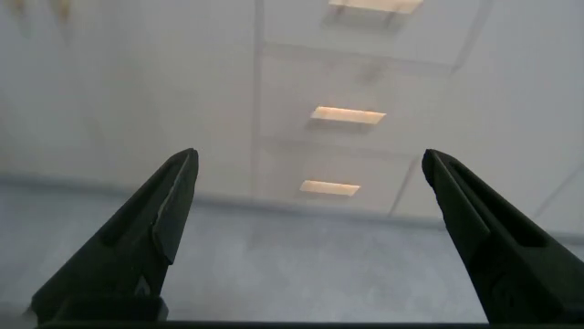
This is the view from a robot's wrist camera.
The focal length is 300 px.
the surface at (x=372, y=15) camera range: 0.563 metres.
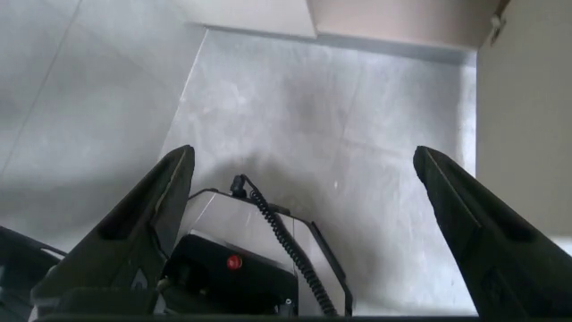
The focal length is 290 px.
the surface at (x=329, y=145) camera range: 0.813 metres.
